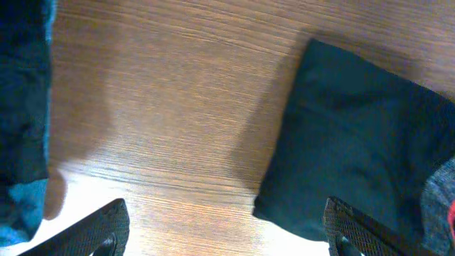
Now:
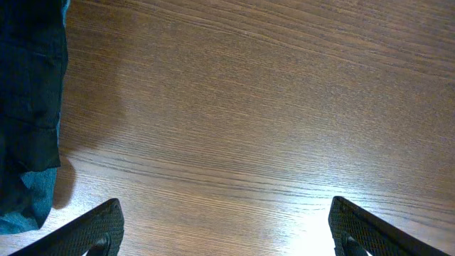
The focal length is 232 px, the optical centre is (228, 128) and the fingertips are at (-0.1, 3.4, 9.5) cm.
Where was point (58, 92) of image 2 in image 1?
[43, 104]
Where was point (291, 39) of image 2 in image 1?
[274, 45]
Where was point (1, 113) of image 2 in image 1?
out of view
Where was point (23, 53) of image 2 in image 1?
[7, 69]
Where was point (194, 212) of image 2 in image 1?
[185, 220]
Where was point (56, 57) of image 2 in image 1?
[39, 71]
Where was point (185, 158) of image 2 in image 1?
[174, 165]
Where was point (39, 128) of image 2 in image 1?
[25, 140]
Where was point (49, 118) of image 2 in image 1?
[35, 130]
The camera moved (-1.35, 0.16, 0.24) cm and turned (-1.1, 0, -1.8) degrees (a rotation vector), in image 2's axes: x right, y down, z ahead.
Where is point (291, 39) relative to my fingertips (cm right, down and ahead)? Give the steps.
Same point in image 1: (274, 45)
Lens distortion: small
Corrected for the turn = (274, 45) rotated by (1.1, 0, 1.8) degrees = (277, 41)
Shift in x = 277 - 291 = -14 px
Pixels from centre = 277 - 228 = 49 px
Depth = (focal length * move right - pixels from centre * move ahead) / shift = (232 * (-1.35) - 49 * 0.24) / (-14) = (-313.2 - 11.76) / (-14) = -324.96 / (-14) = 23.2 cm
Right of the camera = (x - centre x) * depth / focal length = (291 - 228) * 23.2 / 232 = 6.3 cm
Down from the camera = (y - centre y) * depth / focal length = (39 - 128) * 23.2 / 232 = -8.9 cm
From the fingertips = (right, down, depth) - fingertips = (6.3, -8.9, 23.2) - (-0.1, 3.4, 9.5) = (6.4, -12.3, 13.7) cm
Would closing now pinch that exact spot? no
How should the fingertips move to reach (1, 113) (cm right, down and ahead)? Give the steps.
Same point in image 1: out of view, so can't triangulate
Depth by eye ~ 18.0 cm
Right of the camera ~ -17.9 cm
Down from the camera ~ -1.2 cm
From the fingertips = (right, down, depth) - fingertips = (-17.9, -1.2, 18.0) - (-0.1, 3.4, 9.5) = (-17.8, -4.6, 8.5) cm
Would closing now pinch that exact spot? no
